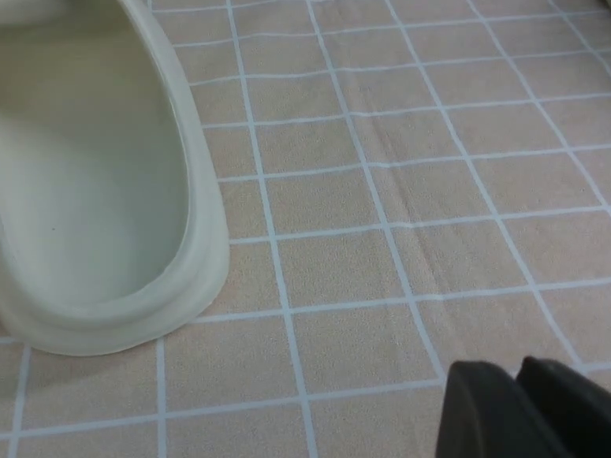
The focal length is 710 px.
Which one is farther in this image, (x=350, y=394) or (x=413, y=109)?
(x=413, y=109)

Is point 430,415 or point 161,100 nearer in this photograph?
point 430,415

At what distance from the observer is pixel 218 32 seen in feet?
1.35

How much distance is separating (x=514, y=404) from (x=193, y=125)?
0.714ft

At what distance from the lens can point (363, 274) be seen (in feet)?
0.94

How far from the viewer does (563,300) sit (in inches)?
11.05

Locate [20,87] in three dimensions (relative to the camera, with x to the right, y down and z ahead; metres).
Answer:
(-0.131, -0.065, 0.319)

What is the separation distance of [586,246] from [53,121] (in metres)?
0.23

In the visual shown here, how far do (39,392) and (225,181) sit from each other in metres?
0.13

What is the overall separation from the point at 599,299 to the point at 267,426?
0.14m

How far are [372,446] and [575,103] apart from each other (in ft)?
0.73

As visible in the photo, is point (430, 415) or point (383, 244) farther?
point (383, 244)

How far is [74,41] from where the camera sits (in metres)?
0.34

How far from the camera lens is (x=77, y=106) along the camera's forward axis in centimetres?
31.8

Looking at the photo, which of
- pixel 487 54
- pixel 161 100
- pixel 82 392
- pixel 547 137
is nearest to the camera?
pixel 82 392

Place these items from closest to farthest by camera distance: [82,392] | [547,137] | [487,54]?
[82,392] < [547,137] < [487,54]

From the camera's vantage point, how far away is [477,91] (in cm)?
37.8

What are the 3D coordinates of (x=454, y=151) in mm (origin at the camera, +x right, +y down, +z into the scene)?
(69, -36, 342)

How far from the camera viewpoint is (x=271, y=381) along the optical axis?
0.812 ft

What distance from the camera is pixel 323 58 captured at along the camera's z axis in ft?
1.30

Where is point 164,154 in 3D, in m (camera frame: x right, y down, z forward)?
(-0.058, -0.031, 0.290)

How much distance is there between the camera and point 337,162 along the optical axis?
1.092 ft

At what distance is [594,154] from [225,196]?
17.1 cm
